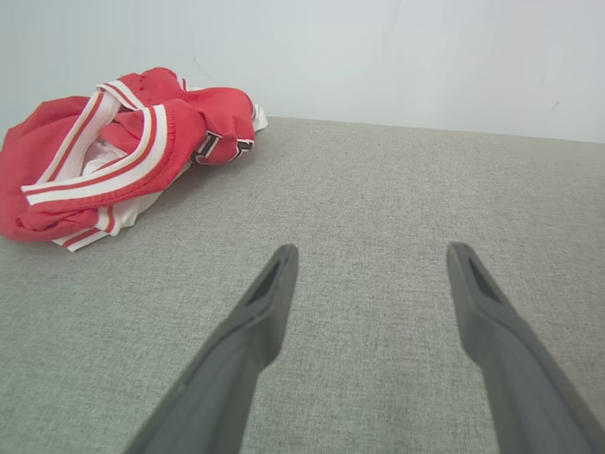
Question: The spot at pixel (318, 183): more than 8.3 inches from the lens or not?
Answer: Yep

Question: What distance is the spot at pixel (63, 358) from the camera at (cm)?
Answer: 21.0

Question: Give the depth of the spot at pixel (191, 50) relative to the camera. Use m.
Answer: 0.637

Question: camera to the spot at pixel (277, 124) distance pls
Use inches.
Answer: 17.9

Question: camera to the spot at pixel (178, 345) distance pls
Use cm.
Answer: 20.5

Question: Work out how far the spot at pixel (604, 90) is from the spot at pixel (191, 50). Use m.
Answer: 0.671

